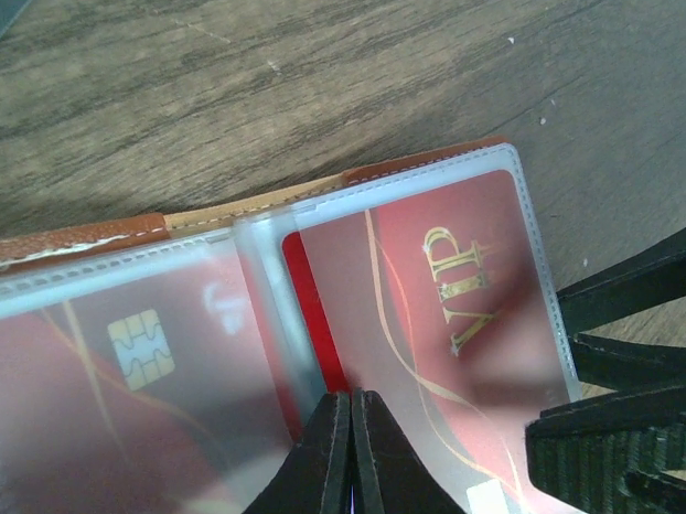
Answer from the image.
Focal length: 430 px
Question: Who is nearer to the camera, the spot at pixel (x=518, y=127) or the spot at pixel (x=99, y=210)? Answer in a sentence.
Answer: The spot at pixel (x=99, y=210) is the nearer one.

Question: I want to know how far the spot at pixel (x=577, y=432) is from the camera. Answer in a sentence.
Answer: The camera is 0.073 m from the spot at pixel (x=577, y=432).

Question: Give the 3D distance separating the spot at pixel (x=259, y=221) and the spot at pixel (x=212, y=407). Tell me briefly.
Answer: 0.037 m

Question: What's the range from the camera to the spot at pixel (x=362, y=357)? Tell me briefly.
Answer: Estimated at 0.095 m.

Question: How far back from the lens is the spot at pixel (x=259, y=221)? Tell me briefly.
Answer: 0.089 m from the camera.

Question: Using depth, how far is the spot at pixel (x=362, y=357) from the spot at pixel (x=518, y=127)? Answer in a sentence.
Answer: That's roughly 0.091 m.

